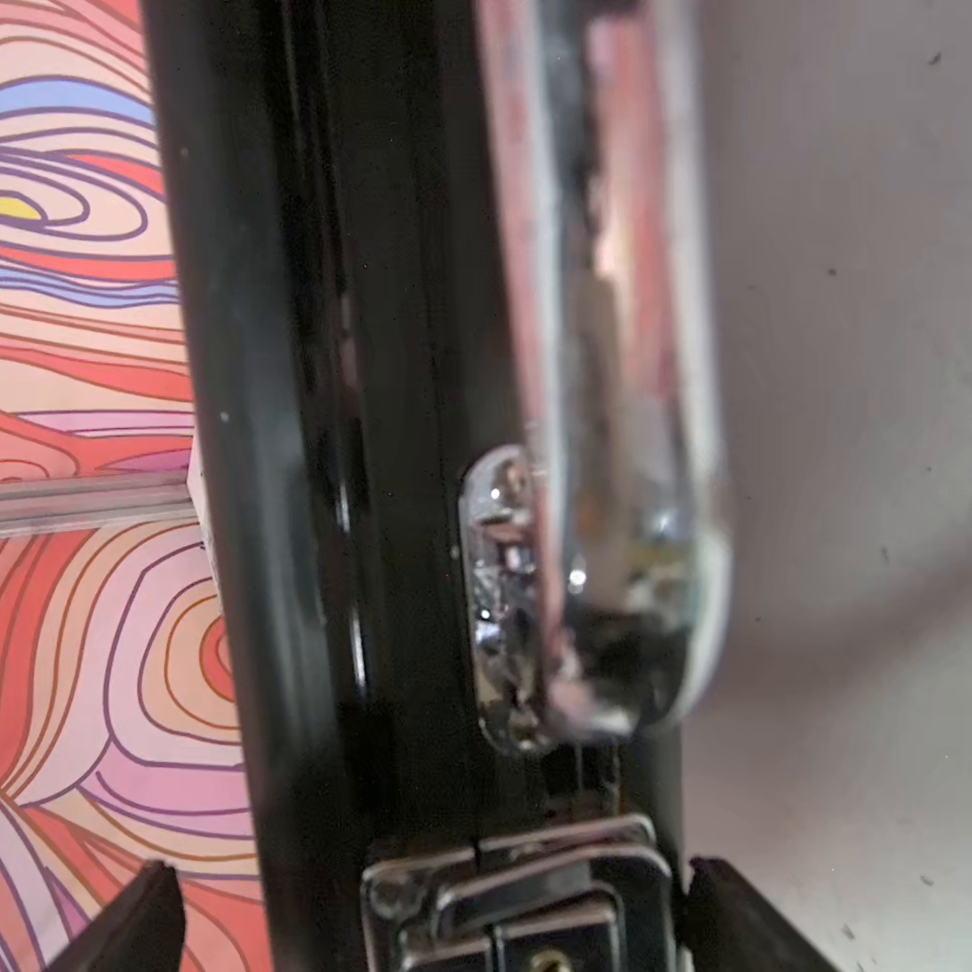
the latch at (515, 930) lateral displacement	right by 12 mm
